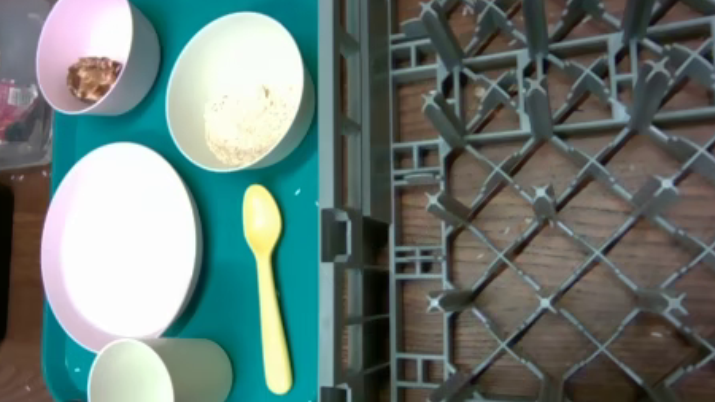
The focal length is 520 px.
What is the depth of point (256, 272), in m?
0.411
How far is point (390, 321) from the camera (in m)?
0.347
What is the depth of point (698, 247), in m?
0.278
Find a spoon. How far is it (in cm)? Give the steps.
Pixel: (261, 216)
Endpoints: (259, 186), (274, 393)
Apparent span = √((274 - 259)² + (393 - 186)²) = 208 px
Physical span ≈ 15.9 cm
Distance from the camera = focal length · physical span / apparent span = 520 · 15.9 / 208 = 39.8 cm
